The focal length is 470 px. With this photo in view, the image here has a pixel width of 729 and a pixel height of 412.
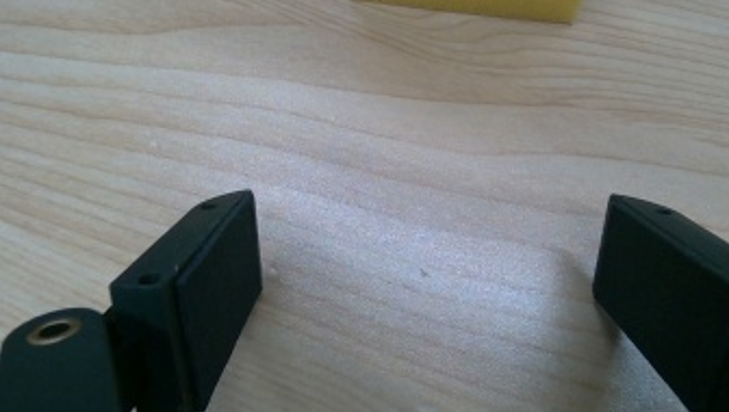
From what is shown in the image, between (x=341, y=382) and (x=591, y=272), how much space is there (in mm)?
61

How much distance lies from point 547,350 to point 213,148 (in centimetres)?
9.4

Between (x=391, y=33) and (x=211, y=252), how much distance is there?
0.312ft

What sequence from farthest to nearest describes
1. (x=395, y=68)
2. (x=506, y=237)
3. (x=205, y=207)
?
1. (x=395, y=68)
2. (x=506, y=237)
3. (x=205, y=207)

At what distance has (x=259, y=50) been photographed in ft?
0.457

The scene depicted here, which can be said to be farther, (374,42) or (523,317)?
(374,42)

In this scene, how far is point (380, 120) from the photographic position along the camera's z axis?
0.126m

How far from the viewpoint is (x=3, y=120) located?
131mm

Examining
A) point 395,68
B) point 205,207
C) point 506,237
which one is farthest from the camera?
point 395,68

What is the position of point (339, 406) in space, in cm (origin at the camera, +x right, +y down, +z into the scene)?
(-0.5, 4.0, 9.4)

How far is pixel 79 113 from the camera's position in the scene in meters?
0.131

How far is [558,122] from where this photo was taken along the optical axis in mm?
124

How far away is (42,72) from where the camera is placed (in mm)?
139

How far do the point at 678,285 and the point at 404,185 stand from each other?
6.3 centimetres

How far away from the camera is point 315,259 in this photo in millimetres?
109

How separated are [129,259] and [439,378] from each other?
7.5 centimetres

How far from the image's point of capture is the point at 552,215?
112 mm

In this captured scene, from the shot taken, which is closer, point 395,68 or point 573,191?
point 573,191

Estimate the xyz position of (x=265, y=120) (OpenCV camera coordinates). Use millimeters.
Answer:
(-26, -23, 128)

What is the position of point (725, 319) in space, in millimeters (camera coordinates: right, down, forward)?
(49, 15, 61)

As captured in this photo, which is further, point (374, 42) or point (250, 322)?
point (374, 42)

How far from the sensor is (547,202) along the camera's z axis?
0.113m
